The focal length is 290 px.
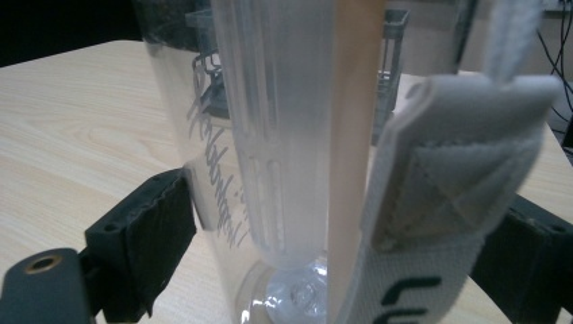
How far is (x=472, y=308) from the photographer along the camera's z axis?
5.68 inches

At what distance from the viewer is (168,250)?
0.08 metres

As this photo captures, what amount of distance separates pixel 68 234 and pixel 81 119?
0.20 m

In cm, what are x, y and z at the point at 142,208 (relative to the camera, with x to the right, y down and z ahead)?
(-3.5, 1.1, 7.1)

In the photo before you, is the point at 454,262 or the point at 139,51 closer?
the point at 454,262

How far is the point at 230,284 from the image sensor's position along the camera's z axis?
0.16 m

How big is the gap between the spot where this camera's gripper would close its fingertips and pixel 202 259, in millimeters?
98

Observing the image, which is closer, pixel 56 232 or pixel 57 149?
pixel 56 232

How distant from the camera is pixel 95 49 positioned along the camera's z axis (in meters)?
0.61

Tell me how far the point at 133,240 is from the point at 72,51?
0.71 metres

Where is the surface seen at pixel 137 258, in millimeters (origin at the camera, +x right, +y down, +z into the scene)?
(-34, 22, 67)

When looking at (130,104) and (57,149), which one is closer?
(57,149)

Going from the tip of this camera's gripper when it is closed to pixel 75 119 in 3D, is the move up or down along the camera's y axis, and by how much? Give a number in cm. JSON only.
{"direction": "up", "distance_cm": 5.5}

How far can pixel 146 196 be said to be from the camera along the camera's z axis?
76 millimetres

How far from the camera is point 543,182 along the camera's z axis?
0.733 ft

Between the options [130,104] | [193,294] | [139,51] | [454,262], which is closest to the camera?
[454,262]

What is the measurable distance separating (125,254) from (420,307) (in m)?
0.06

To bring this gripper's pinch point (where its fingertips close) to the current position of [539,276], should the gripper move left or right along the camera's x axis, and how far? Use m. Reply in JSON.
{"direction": "right", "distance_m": 0.044}

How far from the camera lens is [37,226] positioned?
0.20 m

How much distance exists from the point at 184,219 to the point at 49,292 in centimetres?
3.7

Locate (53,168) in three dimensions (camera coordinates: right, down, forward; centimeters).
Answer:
(-20.6, 0.6, 25.8)

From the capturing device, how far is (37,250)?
182mm

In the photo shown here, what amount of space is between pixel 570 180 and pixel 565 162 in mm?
27

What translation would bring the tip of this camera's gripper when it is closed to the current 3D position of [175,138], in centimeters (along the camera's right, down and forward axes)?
(-11.9, -3.0, 18.0)

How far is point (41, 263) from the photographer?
0.198ft

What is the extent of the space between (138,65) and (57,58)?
7.77 inches

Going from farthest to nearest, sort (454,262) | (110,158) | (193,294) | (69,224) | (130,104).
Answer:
(130,104), (110,158), (69,224), (193,294), (454,262)
